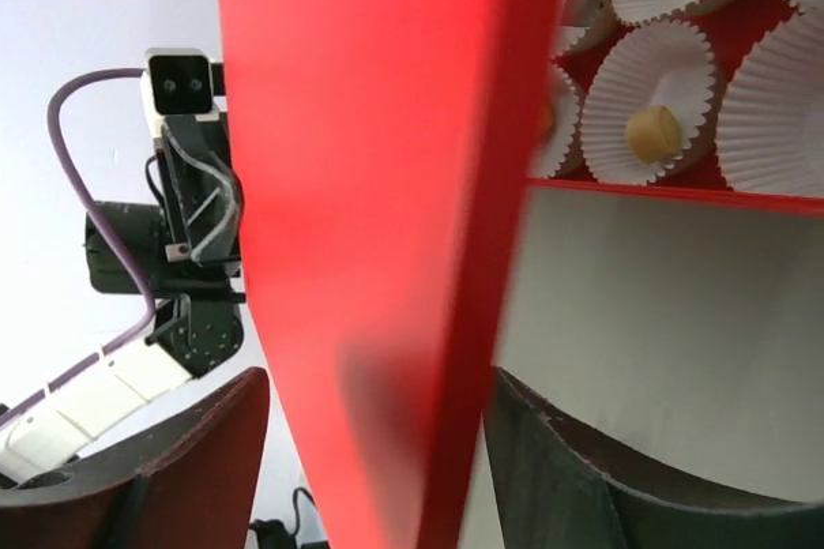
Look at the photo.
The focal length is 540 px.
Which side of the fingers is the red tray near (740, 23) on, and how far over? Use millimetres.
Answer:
147 mm right
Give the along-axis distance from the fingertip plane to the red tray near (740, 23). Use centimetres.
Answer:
around 14.4 cm
